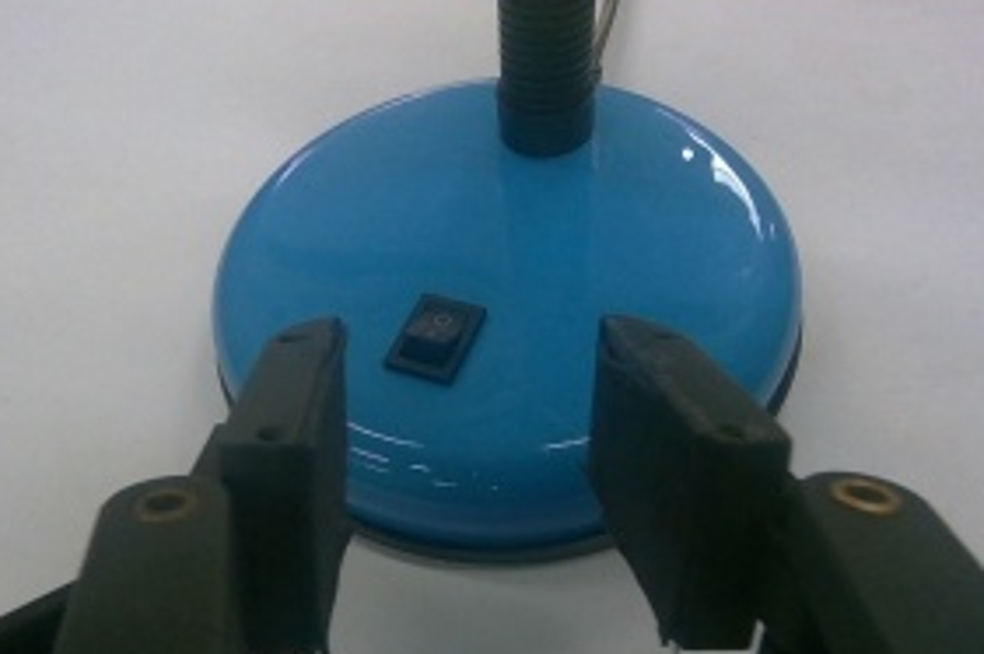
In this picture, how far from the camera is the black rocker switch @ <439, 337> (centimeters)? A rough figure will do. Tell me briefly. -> The black rocker switch @ <439, 337> is at a depth of 16 cm.
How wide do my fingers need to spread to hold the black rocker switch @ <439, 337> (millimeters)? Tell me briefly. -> To grasp the black rocker switch @ <439, 337>, the gripper must open about 13 mm.
